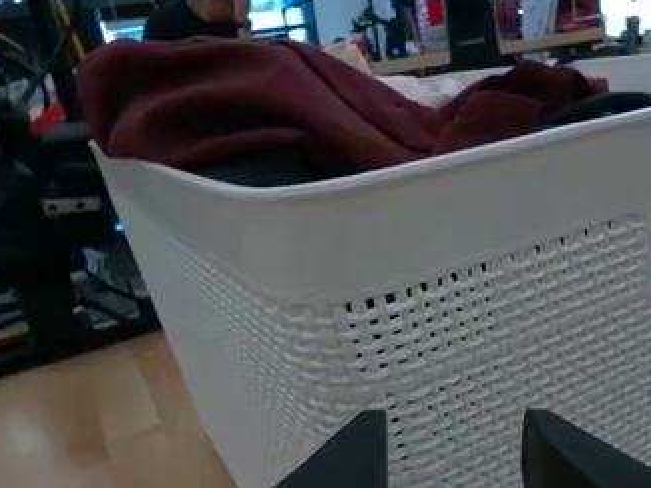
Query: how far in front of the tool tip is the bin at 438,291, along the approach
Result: 5.1 centimeters
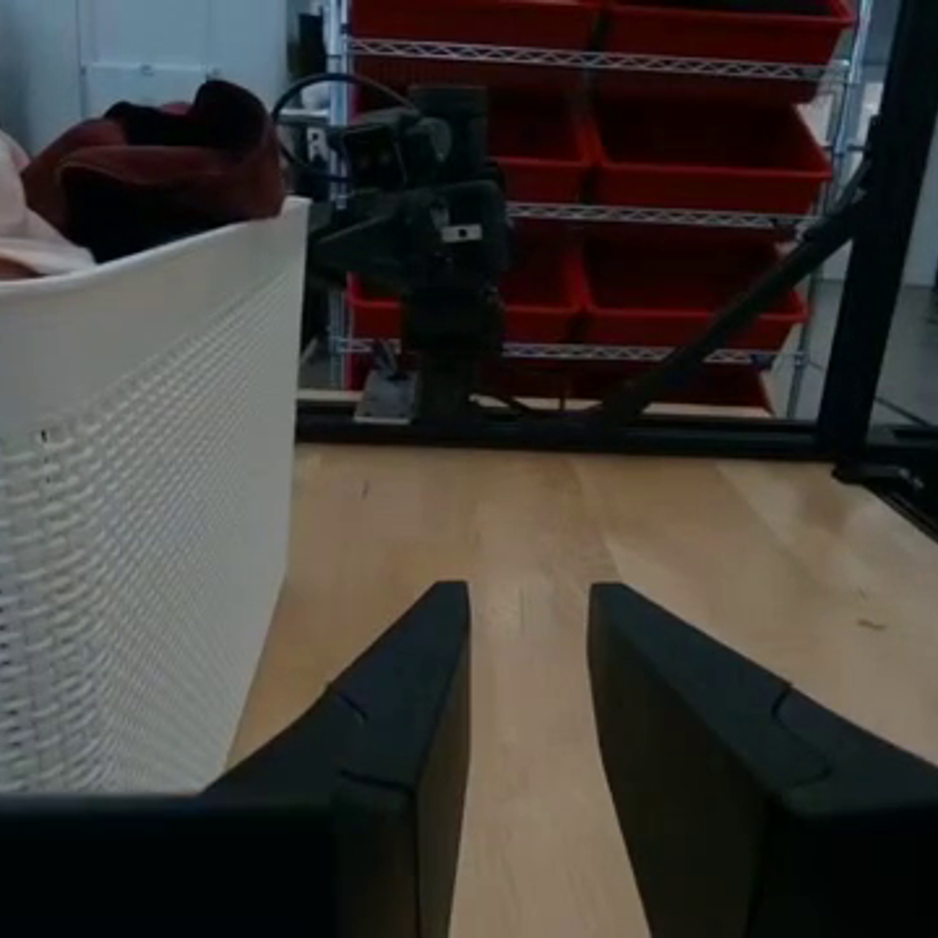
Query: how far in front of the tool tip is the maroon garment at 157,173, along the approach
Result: 17.9 centimeters
